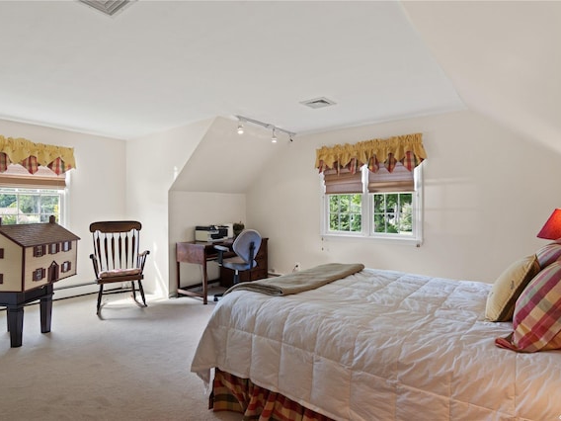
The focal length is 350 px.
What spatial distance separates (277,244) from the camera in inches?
215

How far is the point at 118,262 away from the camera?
4847 millimetres

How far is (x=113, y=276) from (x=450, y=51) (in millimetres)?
3856

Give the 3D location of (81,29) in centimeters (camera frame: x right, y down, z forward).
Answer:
(-123, -112, 216)

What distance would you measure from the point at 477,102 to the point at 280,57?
71.2 inches

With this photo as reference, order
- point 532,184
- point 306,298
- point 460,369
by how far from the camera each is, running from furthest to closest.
point 532,184 > point 306,298 > point 460,369

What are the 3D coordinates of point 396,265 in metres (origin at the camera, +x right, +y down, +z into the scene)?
(1.44, 0.68, 4.34)

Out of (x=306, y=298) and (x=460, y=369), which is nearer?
(x=460, y=369)

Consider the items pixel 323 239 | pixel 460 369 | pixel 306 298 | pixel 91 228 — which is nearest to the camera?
pixel 460 369

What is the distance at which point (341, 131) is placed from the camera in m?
4.76

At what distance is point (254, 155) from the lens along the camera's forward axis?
520 cm

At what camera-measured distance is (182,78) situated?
2944 millimetres

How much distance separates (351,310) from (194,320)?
95.6 inches

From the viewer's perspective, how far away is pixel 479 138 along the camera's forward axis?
378 centimetres

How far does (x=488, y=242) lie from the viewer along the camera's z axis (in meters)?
3.74

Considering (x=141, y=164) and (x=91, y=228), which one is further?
(x=141, y=164)

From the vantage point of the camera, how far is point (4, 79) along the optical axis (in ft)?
9.66

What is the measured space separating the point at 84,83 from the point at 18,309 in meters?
2.04

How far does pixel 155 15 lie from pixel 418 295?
2.30 m

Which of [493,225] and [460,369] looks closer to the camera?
[460,369]

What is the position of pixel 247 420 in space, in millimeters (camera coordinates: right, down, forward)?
(-185, 1170, 1949)

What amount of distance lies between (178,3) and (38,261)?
8.18 feet

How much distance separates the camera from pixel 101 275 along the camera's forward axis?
393cm
